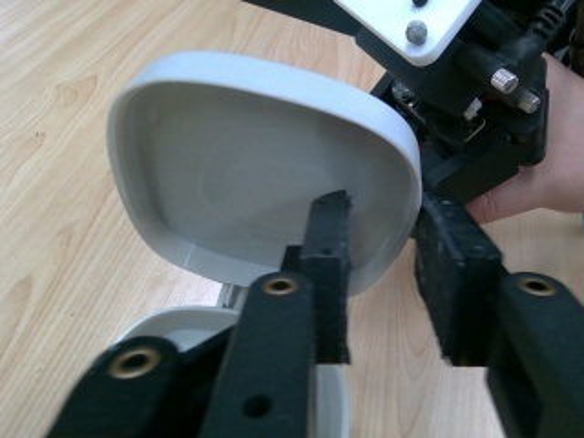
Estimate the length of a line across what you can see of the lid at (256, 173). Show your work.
True size ≈ 6.4 cm
Edge pixels: (108, 144), (419, 206)
Apparent size = √((419 - 108)² + (206 - 144)²) = 317 px
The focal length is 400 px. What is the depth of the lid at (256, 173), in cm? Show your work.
Depth = focal length × true size / apparent size = 400 × 6.4 / 317 = 8.1 cm
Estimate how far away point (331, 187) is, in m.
0.09
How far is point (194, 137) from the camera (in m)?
0.08
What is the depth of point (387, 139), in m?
0.07
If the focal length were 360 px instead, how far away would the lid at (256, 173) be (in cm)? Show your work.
Depth = focal length × true size / apparent size = 360 × 6.4 / 317 = 7.3 cm
